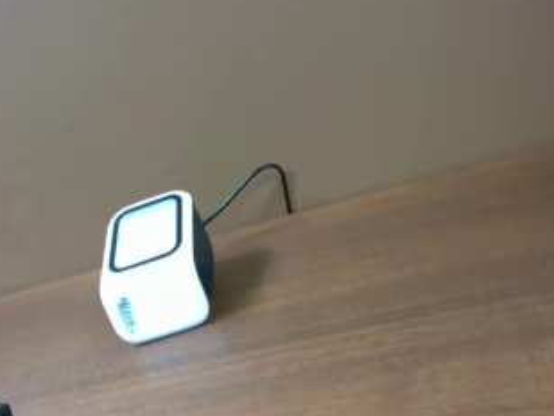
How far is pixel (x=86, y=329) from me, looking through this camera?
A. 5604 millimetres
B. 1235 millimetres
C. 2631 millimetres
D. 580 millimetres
D
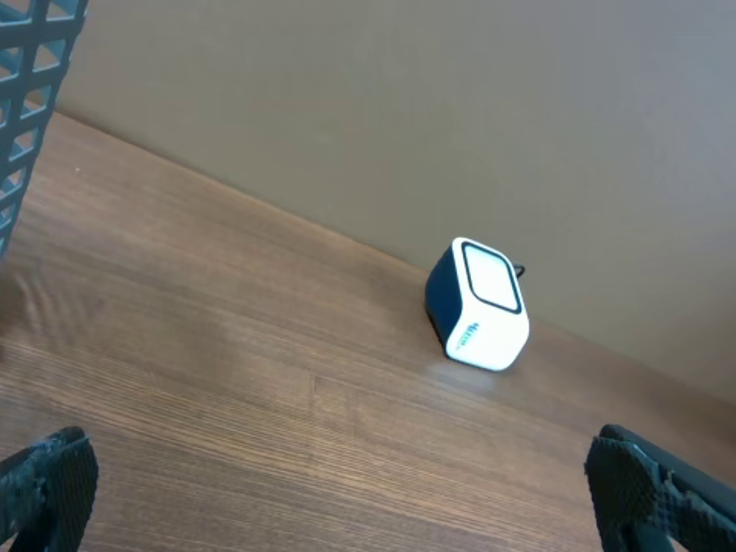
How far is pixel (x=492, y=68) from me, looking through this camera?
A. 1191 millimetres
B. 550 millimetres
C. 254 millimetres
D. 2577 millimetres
B
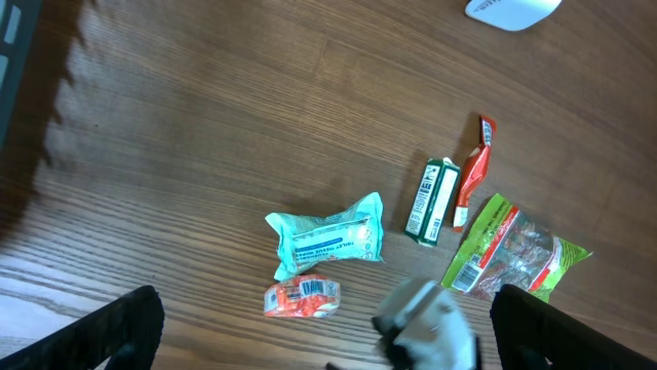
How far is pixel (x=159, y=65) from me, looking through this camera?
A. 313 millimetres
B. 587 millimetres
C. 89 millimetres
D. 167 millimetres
A
